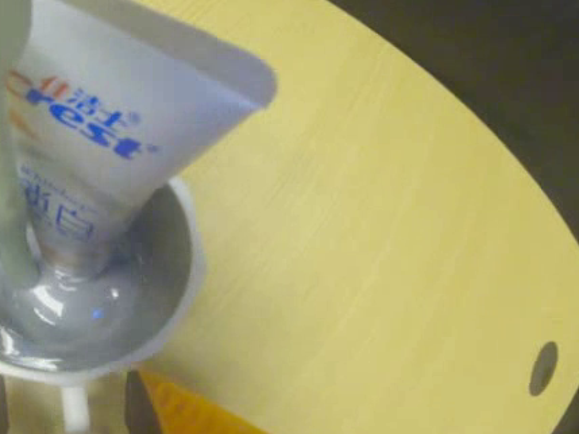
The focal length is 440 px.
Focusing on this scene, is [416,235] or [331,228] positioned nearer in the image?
[331,228]

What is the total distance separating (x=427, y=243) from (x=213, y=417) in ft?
0.716

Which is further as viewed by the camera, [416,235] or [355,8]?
[355,8]

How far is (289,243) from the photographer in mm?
249

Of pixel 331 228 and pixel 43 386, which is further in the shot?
pixel 331 228

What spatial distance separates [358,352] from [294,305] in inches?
2.21

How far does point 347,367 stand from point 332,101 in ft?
0.630

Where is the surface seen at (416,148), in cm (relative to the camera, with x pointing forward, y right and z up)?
(32.1, 10.2, 5.3)

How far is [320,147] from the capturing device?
28.0 cm

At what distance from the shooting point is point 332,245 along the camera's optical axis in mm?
261

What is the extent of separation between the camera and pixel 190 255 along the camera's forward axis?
0.113 m

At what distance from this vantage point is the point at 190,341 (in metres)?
0.209

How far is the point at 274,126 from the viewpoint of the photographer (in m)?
0.269

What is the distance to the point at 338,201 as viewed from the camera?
0.272 m

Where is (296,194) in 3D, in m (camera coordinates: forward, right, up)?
(0.260, 0.004, 0.014)

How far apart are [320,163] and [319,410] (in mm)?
165

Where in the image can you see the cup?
[66, 340]

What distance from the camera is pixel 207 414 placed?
120mm
